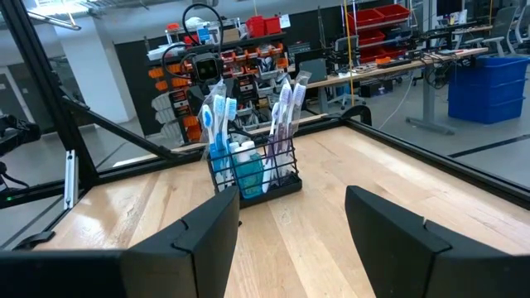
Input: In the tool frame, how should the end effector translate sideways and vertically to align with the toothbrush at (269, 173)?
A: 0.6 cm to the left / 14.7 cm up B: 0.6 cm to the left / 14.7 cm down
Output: B
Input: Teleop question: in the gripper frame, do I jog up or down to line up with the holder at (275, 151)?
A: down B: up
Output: A
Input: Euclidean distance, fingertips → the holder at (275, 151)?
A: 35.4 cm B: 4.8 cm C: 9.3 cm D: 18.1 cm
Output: A
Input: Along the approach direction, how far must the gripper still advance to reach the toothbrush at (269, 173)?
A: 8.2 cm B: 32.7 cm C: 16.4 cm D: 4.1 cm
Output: B
